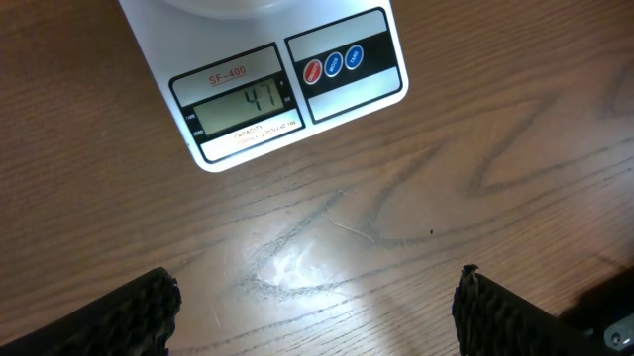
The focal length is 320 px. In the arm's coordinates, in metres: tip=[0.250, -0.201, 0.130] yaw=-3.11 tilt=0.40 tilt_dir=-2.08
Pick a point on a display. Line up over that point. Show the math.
Display: at (249, 102)
Spot straight below the gripper: (276, 203)
Offset right in the image ≈ -0.018 m
Offset up in the image ≈ 0.069 m
Image right, in the arm's axes = (cos(yaw), sin(yaw)) = (cos(-3.11), sin(-3.11)) = (-1.000, -0.032)
Image up, in the arm's axes = (-sin(yaw), cos(yaw)) = (0.032, -1.000)
Move = offset right × image right + offset up × image up = -0.018 × (-1.000, -0.032) + 0.069 × (0.032, -1.000) = (0.020, -0.068) m
Goal = tip + move = (0.250, -0.201) + (0.020, -0.068) = (0.270, -0.269) m
Length of the move = √(0.020² + (-0.068)²) = 0.071 m
Lined up to begin with (within 0.02 m)? 0.071 ≥ 0.02, so no
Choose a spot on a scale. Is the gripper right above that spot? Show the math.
Scale: at (347, 69)
Spot straight below the gripper: (276, 203)
Offset right in the image ≈ 0.044 m
Offset up in the image ≈ 0.091 m
Image right, in the arm's axes = (cos(yaw), sin(yaw)) = (cos(-3.11), sin(-3.11)) = (-1.000, -0.032)
Image up, in the arm's axes = (-sin(yaw), cos(yaw)) = (0.032, -1.000)
Move = offset right × image right + offset up × image up = 0.044 × (-1.000, -0.032) + 0.091 × (0.032, -1.000) = (-0.041, -0.092) m
Goal = tip + move = (0.250, -0.201) + (-0.041, -0.092) = (0.209, -0.293) m
Length of the move = √((-0.041)² + (-0.092)²) = 0.101 m
Lined up (within 0.02 m)? 0.101 ≥ 0.02, so no
